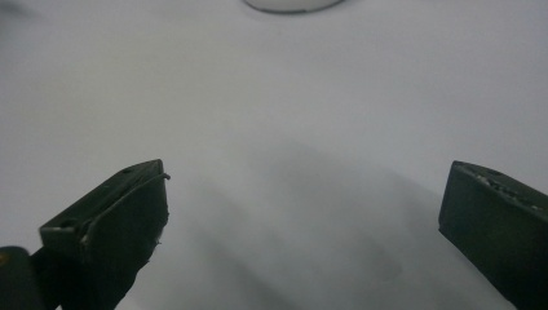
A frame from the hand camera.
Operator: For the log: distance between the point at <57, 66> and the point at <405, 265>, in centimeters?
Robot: 29.2 cm
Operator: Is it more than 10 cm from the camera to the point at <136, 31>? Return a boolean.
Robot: true
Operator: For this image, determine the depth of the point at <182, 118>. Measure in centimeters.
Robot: 18.0 cm
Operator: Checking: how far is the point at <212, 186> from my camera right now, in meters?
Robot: 0.147 m
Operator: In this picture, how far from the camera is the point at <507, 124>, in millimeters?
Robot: 147 mm
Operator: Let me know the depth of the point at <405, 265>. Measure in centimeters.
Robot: 11.3 cm
